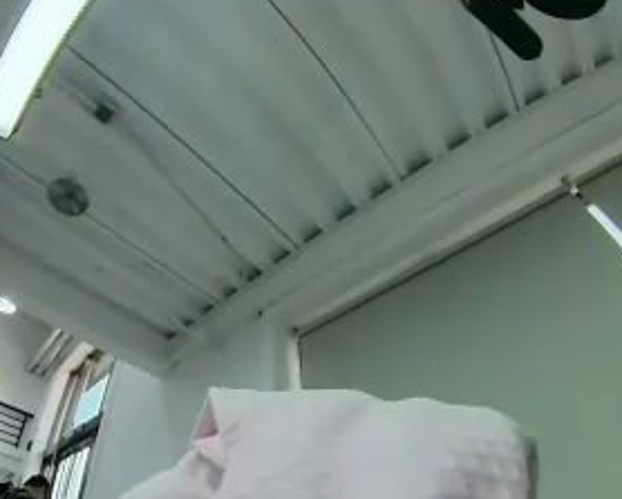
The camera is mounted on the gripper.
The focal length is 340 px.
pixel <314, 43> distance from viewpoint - 4.7ft
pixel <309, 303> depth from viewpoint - 6.7ft
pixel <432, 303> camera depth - 5.5ft
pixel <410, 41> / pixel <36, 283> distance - 8.5ft
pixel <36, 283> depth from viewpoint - 6.3ft
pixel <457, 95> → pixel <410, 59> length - 1.0ft
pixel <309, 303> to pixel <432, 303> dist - 2.4ft
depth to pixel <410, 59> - 4.9ft
